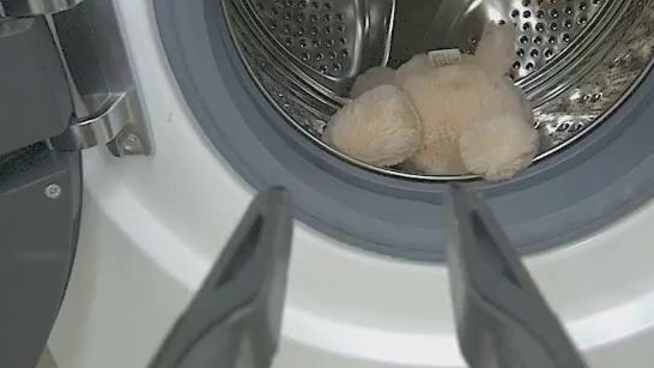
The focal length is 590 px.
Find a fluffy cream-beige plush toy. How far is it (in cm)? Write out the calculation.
Pixel: (435, 119)
Edge pixels: (350, 157), (521, 93)
Size in the image = sqrt((521 - 350)^2 + (157 - 93)^2) = 183 px
True size ≈ 15.5 cm
Distance from the camera = focal length * true size / size in the image = 590 * 15.5 / 183 = 50.0 cm
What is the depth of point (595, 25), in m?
0.70
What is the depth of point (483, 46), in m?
0.52
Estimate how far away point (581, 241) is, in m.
0.40
